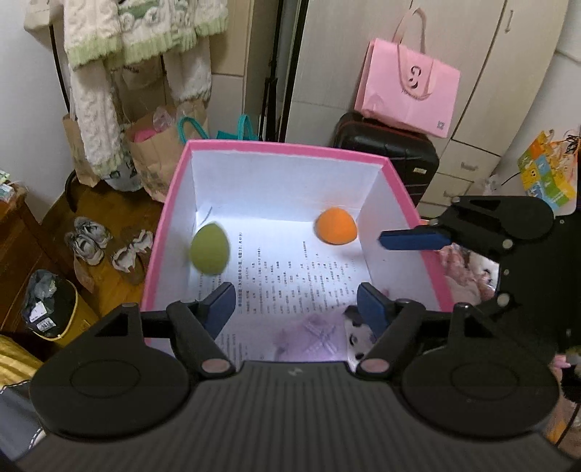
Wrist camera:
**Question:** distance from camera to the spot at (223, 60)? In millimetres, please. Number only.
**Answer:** 877

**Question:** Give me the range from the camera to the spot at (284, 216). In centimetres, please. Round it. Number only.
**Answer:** 32

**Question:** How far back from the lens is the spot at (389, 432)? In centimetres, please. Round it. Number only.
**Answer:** 4

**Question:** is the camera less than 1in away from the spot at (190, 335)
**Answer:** no

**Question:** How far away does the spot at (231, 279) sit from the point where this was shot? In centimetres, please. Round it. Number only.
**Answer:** 27

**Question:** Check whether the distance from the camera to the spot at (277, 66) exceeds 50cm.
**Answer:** yes

